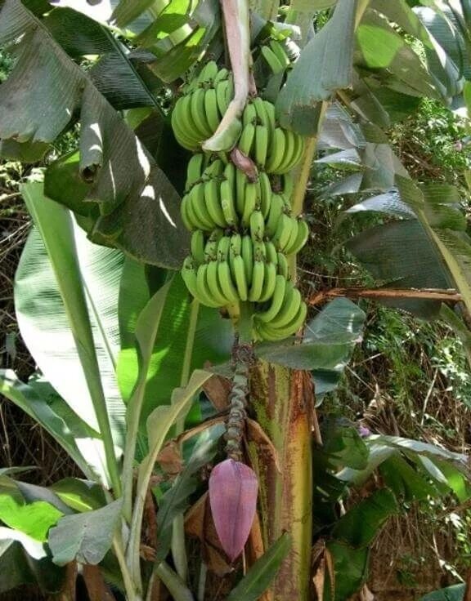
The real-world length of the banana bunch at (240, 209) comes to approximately 66 cm.
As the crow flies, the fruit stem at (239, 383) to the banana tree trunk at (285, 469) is 54 cm.
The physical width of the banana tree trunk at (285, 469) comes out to 15 cm.
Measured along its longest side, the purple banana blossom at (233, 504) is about 22 cm.
